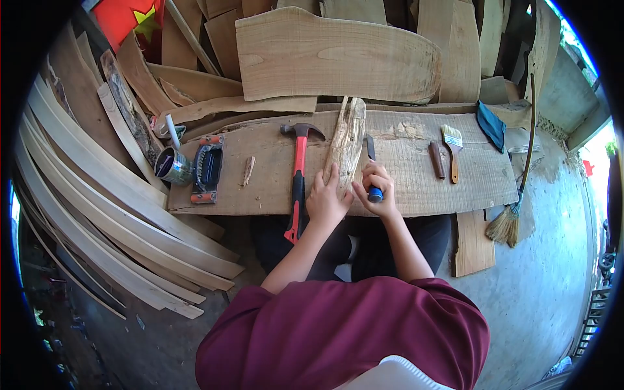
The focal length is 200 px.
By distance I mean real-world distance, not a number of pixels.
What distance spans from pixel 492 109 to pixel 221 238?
1.328 meters

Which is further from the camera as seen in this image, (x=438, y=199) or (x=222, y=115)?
(x=222, y=115)

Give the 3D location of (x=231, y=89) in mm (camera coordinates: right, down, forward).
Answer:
(-306, -409, 598)

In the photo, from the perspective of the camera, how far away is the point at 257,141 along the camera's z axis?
1.856 ft

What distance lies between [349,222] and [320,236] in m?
0.283

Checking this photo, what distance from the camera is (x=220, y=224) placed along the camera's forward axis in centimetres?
83.3

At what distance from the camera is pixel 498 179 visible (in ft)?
1.522

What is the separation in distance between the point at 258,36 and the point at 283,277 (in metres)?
0.649

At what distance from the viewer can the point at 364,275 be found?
604 mm

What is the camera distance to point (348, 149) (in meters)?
0.496

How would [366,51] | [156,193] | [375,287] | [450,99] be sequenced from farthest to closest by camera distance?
[450,99] → [156,193] → [366,51] → [375,287]

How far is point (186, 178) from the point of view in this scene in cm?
54.5

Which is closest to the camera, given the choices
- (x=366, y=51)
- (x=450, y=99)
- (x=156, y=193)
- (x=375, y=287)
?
(x=375, y=287)

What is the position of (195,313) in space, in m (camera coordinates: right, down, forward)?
(-0.569, 0.530, 0.708)

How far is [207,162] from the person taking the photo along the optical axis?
54.0 cm

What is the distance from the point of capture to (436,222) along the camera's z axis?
0.550 meters

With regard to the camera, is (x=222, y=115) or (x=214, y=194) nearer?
(x=214, y=194)

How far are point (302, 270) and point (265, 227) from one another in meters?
0.232

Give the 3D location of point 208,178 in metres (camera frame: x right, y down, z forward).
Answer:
(-0.330, -0.071, 0.547)

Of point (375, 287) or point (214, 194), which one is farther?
point (214, 194)

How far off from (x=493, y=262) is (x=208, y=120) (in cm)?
142.8

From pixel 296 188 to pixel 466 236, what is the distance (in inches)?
30.45

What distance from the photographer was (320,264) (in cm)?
68.2
